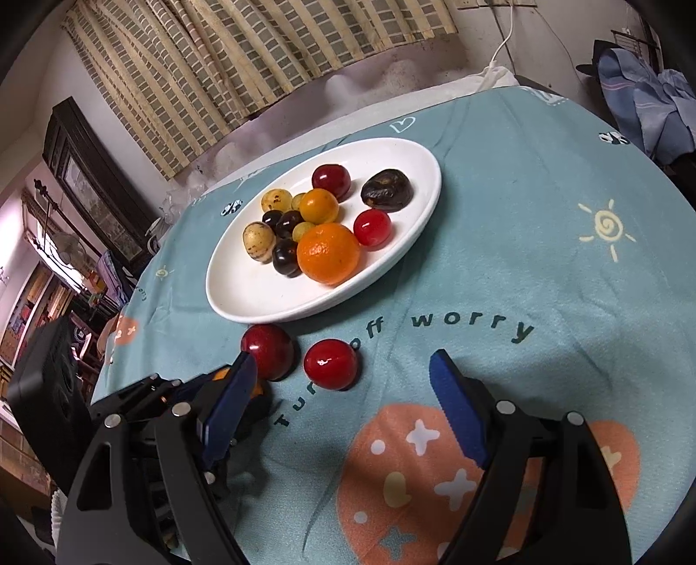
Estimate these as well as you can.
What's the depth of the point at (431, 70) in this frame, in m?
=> approximately 0.703 meters
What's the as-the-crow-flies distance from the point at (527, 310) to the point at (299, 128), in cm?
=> approximately 111.5 centimeters
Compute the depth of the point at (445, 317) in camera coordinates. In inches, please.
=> approximately 5.9 inches
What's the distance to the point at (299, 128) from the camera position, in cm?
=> approximately 97.1 centimeters
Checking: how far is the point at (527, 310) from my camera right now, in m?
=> approximately 0.120 meters
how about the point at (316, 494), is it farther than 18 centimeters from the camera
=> no
